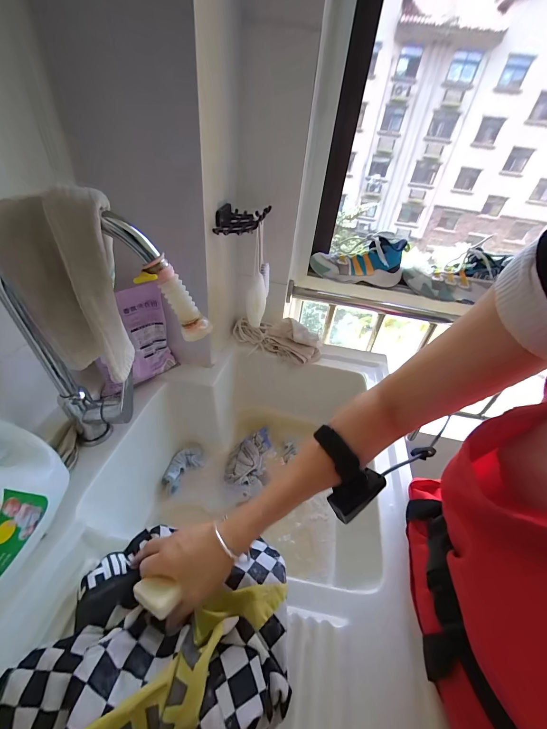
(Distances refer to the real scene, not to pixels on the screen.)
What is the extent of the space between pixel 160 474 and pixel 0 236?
0.49 meters

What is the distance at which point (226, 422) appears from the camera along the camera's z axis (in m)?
0.74

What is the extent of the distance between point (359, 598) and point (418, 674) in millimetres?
80

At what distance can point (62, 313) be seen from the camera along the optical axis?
0.34 m

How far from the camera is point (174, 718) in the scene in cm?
24.0

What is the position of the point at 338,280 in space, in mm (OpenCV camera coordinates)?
(175, -225, 765)

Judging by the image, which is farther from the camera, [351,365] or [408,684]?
[351,365]

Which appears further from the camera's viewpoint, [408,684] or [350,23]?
[350,23]

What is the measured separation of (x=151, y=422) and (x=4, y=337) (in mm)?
282

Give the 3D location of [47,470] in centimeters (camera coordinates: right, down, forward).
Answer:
(-28.5, 13.4, 36.1)

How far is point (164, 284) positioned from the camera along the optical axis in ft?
1.12

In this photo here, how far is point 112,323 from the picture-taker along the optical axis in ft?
1.10

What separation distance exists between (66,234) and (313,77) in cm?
52.6

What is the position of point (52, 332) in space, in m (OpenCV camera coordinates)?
(-0.268, -0.039, 0.347)

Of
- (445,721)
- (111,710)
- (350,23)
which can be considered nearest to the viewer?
(111,710)

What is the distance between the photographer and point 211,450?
0.69 m

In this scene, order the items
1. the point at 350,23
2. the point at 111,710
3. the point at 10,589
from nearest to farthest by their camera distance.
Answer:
the point at 111,710 < the point at 10,589 < the point at 350,23

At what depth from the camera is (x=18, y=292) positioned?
0.30 m

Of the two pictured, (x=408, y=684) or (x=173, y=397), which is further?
(x=173, y=397)

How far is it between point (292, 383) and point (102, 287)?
1.660ft

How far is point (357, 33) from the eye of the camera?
1.857 feet

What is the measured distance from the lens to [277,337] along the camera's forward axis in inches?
28.73

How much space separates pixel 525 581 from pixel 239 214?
0.64 metres
